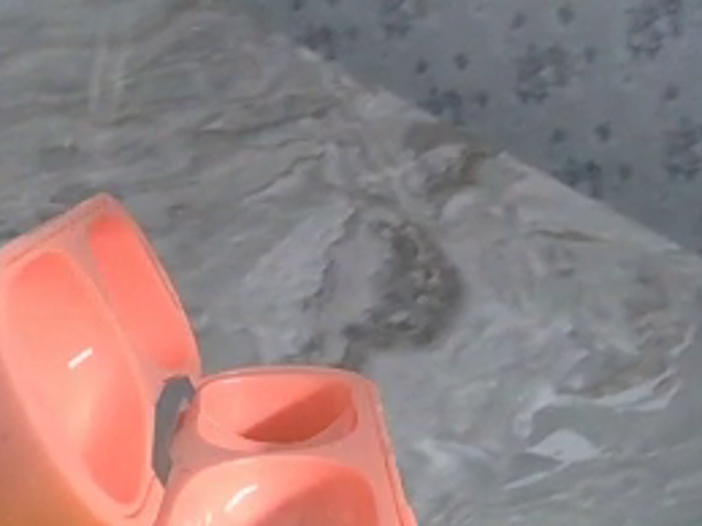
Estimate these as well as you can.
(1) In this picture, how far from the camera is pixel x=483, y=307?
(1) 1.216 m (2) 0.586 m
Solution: (2) 0.586 m
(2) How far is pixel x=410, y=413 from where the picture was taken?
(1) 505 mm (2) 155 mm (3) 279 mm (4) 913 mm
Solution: (1) 505 mm
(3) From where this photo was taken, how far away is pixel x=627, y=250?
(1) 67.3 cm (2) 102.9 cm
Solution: (1) 67.3 cm
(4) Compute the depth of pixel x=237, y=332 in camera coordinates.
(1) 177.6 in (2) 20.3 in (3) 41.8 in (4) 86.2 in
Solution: (2) 20.3 in
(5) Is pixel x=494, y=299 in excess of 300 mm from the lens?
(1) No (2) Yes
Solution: (2) Yes
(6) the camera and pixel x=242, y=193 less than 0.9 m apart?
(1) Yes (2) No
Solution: (1) Yes
